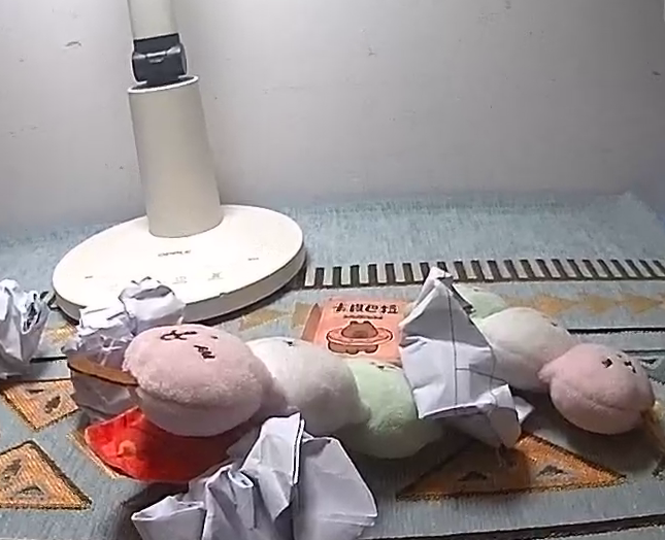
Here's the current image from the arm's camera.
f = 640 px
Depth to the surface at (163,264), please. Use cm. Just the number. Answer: 35.8
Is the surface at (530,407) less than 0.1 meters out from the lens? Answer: No.
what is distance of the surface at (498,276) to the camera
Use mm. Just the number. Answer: 358
